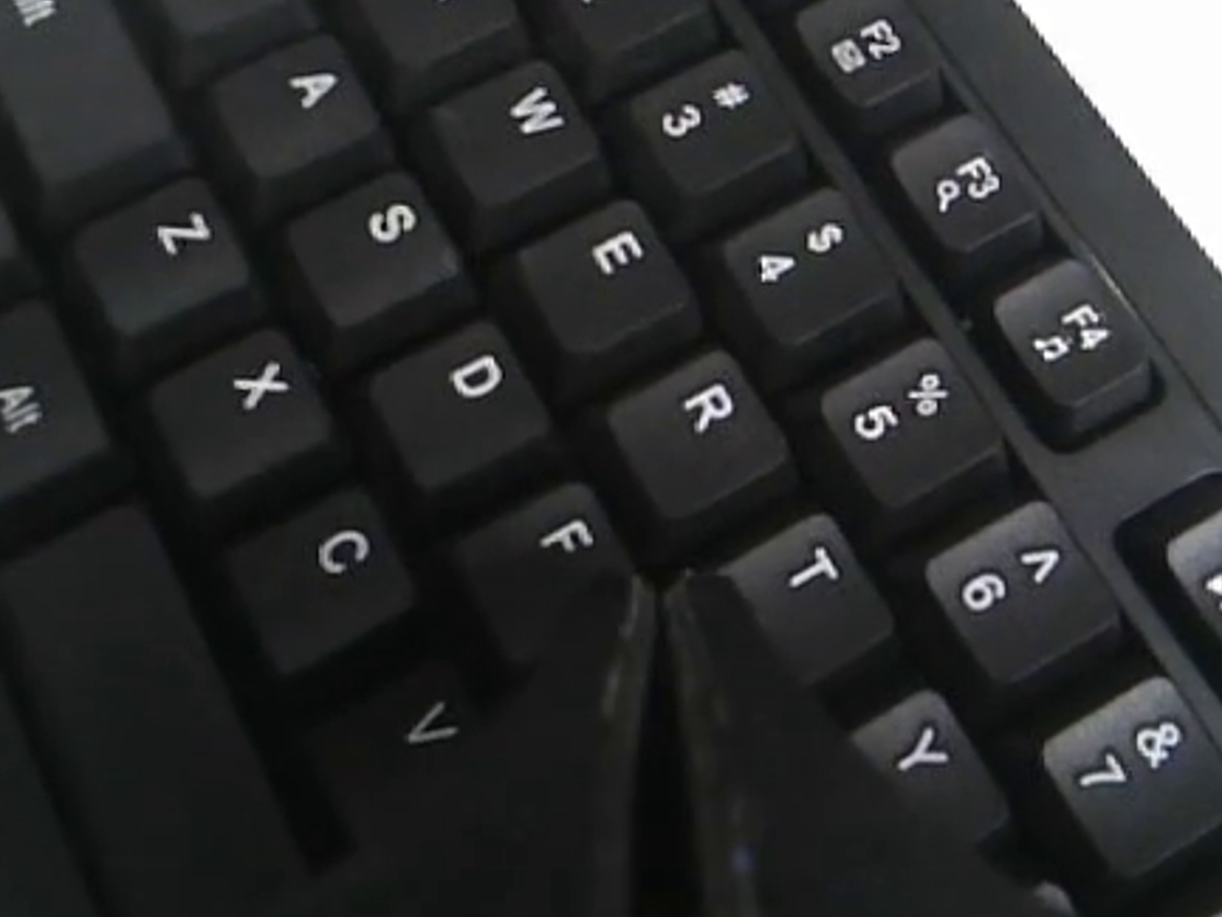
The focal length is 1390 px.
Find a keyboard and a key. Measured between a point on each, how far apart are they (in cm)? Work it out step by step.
Keyboard: at (368, 190), depth: about 14.5 cm
Key: at (153, 768), depth: about 12.7 cm
Offset across the image: about 5.7 cm
Depth offset = 14.5 - 12.7 = 1.8 cm
Total distance = sqrt(offset across the image^2 + depth offset^2) = sqrt(5.7^2 + 1.8^2) = 6.0 cm
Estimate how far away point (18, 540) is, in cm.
13.6
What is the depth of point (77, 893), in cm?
12.6
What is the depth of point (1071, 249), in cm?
14.5
